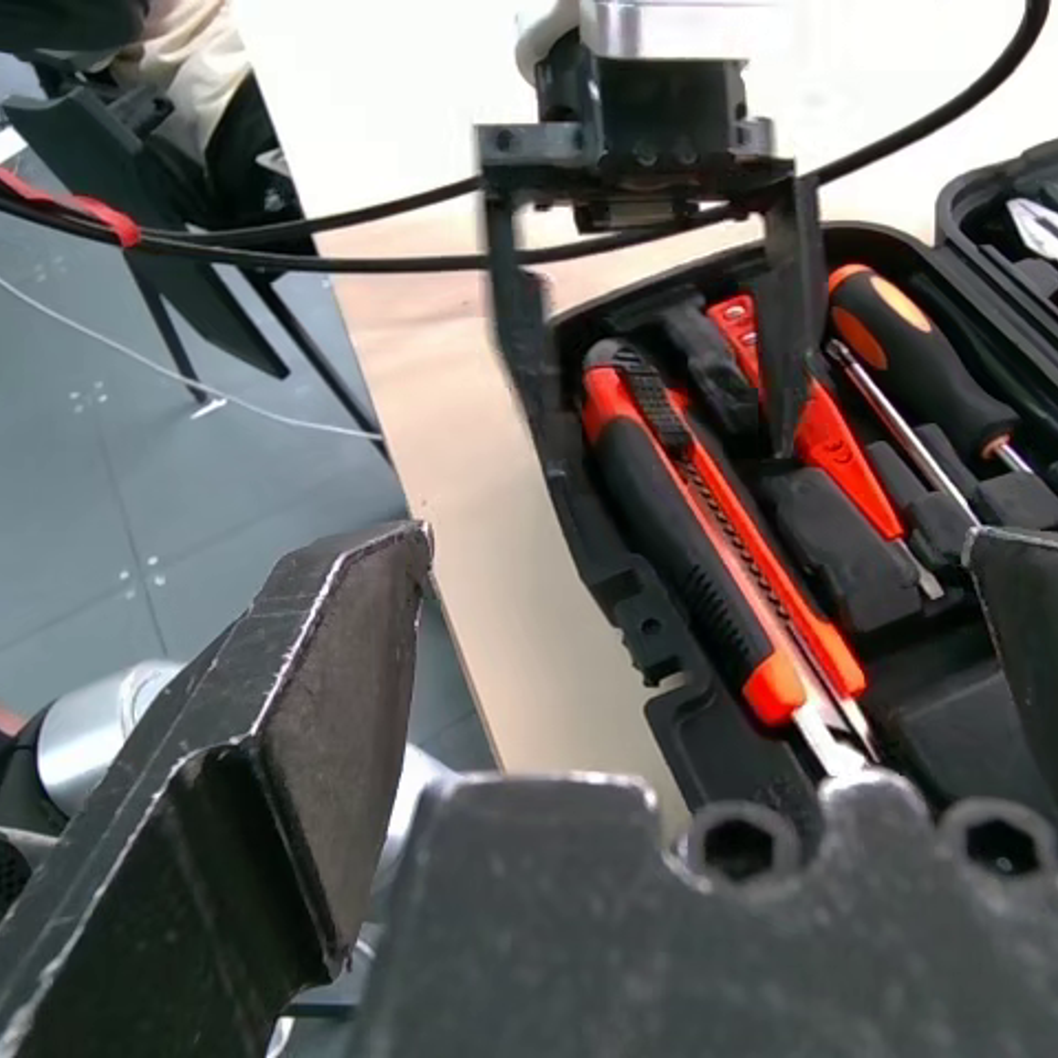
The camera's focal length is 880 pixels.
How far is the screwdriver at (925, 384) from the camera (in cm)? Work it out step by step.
Physical size ≈ 2.1 cm
Edge pixels: (906, 404), (957, 352)
Size in the image = √((957 − 906)² + (404 − 352)²) = 73 px
Distance = focal length × physical size ÷ size in the image = 880 × 2.1 ÷ 73 = 25.3 cm
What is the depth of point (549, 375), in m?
0.250
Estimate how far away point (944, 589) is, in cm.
21.8
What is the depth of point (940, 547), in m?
0.218
